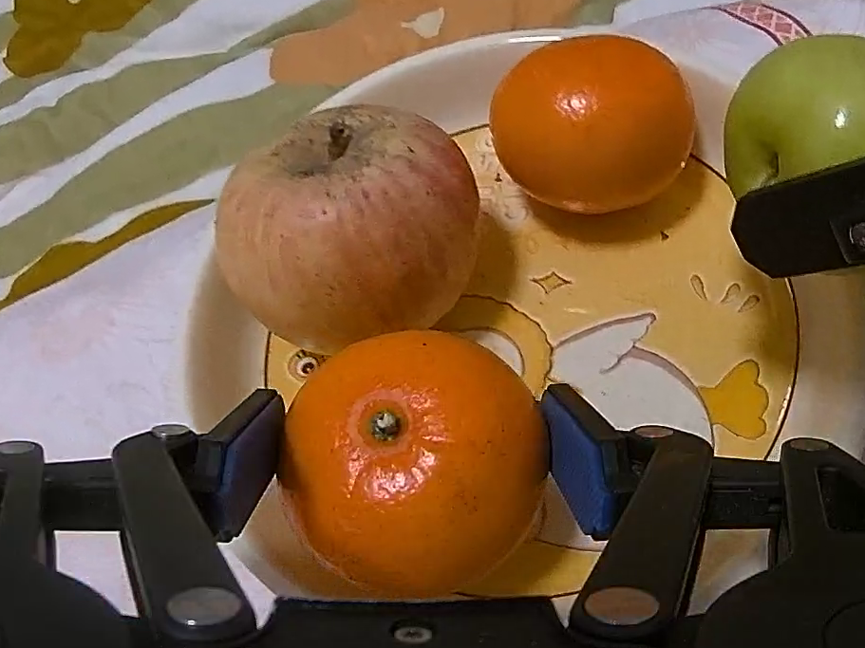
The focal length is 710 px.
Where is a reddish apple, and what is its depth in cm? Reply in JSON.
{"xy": [348, 229], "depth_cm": 16.5}
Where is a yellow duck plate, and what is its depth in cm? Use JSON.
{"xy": [842, 361], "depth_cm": 15.1}
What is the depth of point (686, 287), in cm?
19.6
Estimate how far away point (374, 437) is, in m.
0.125
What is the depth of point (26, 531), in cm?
7.0
